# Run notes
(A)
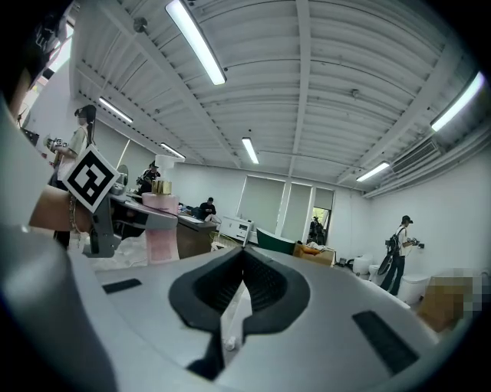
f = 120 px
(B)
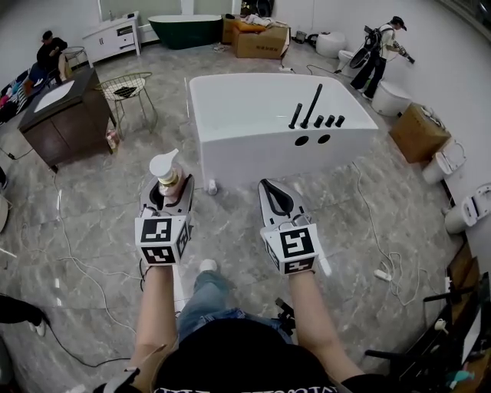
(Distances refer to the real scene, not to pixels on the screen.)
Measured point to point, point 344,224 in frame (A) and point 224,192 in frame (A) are 4.58 m apart.
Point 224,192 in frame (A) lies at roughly 4.62 m from the camera.
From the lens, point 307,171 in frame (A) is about 3.59 m away.
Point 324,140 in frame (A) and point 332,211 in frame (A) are 2.56 m apart.
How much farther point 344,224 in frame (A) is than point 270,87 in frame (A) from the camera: 1.82 m.
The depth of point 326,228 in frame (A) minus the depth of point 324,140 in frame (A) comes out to 1.44 m.
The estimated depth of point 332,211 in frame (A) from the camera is 3.37 m.
